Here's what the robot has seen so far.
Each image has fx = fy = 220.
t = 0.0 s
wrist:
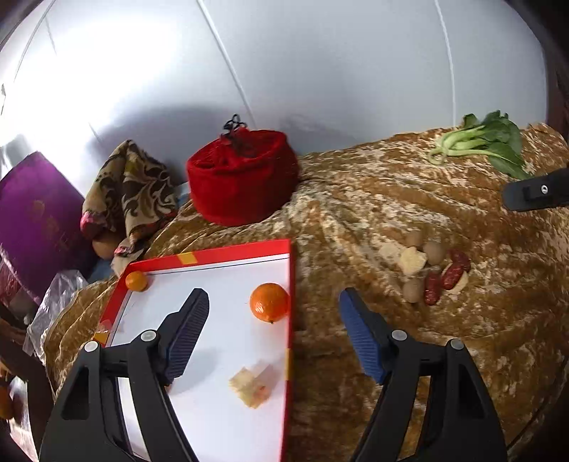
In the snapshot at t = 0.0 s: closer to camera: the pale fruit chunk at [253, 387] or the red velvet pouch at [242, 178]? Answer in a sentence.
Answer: Of the pale fruit chunk at [253, 387] and the red velvet pouch at [242, 178], nearest the camera position is the pale fruit chunk.
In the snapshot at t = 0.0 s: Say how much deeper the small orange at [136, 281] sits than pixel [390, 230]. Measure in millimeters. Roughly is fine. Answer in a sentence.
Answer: Relative to pixel [390, 230], the small orange at [136, 281] is further back by 45 mm.
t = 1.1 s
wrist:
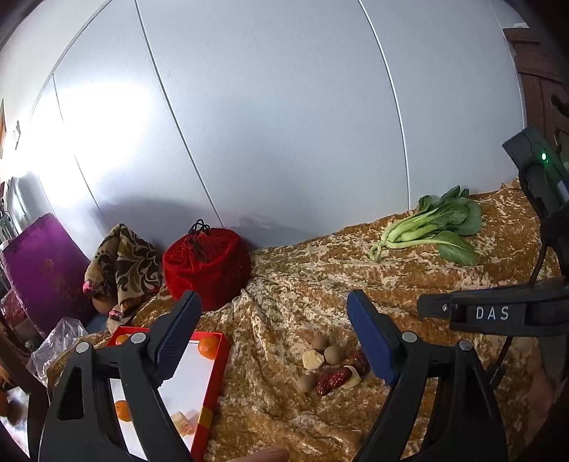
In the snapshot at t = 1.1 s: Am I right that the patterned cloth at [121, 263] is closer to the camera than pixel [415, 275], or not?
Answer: no
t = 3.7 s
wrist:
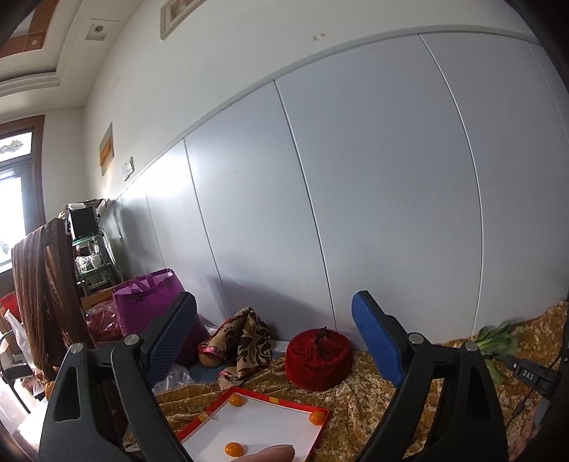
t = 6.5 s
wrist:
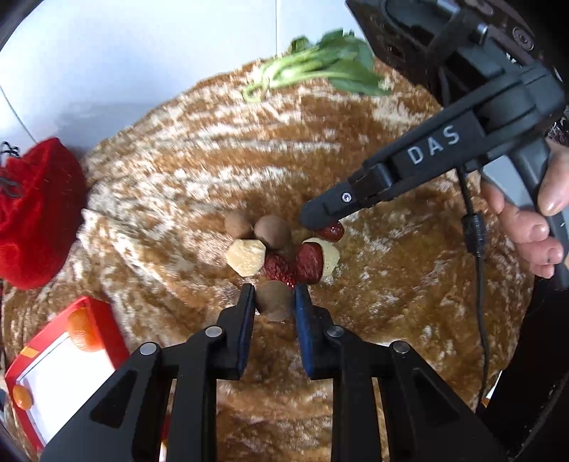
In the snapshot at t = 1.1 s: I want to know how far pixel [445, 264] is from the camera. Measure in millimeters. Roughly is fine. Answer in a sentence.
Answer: The depth of pixel [445, 264] is 255 mm.
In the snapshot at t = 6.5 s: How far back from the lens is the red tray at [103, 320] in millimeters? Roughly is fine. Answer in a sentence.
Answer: The red tray at [103, 320] appears at a camera distance of 114 mm.
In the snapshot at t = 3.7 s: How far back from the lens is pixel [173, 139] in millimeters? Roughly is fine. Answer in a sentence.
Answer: Pixel [173, 139] has a depth from the camera of 713 mm.
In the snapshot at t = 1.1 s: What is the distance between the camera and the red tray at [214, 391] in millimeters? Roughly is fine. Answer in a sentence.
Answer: The red tray at [214, 391] lies at roughly 212 mm from the camera.
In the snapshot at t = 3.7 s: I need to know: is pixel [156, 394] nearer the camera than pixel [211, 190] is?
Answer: yes
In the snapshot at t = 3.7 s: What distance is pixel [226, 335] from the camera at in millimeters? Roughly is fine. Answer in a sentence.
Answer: The estimated depth of pixel [226, 335] from the camera is 527 mm.
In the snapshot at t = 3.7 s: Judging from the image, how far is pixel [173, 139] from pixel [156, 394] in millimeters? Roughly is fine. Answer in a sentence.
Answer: The distance separating pixel [173, 139] and pixel [156, 394] is roughly 841 mm.
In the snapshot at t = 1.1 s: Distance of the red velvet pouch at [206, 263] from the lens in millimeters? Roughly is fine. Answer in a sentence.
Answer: Looking through the camera, the red velvet pouch at [206, 263] is about 348 mm away.
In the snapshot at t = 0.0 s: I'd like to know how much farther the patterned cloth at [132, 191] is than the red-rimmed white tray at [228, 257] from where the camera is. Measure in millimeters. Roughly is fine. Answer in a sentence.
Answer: Subtracting the depth of the red-rimmed white tray at [228, 257] from that of the patterned cloth at [132, 191] gives 73 mm.
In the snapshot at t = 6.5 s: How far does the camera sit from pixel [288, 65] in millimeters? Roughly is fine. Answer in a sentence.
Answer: Looking through the camera, pixel [288, 65] is about 236 mm away.
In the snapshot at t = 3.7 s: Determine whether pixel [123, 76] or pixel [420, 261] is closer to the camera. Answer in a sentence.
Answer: Measured from the camera, the closer of pixel [123, 76] and pixel [420, 261] is pixel [420, 261].
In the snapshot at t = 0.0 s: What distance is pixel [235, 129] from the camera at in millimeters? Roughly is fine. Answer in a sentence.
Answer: Along the camera's viewing axis, pixel [235, 129] is 288 mm out.
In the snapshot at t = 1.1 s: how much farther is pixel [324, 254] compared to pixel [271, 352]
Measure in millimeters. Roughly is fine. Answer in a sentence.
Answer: The camera's distance to pixel [324, 254] is greater than its distance to pixel [271, 352] by 131 mm.
